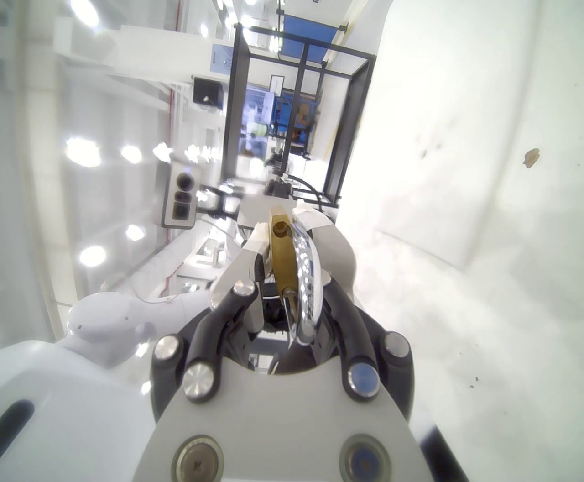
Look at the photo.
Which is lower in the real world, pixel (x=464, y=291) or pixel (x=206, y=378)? pixel (x=464, y=291)
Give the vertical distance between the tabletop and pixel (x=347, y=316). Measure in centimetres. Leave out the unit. 15.1
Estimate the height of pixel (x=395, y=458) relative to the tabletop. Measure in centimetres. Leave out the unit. 14.9
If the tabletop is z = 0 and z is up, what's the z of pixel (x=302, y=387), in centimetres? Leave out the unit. 16.9
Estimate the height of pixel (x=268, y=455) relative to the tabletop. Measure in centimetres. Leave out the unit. 17.7
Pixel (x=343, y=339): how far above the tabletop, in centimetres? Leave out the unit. 15.5
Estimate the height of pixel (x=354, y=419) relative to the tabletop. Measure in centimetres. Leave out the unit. 15.6
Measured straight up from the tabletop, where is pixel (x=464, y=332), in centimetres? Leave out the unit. 0.0
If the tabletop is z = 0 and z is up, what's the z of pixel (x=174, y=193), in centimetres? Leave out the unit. 27.9
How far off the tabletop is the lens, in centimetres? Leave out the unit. 18.4
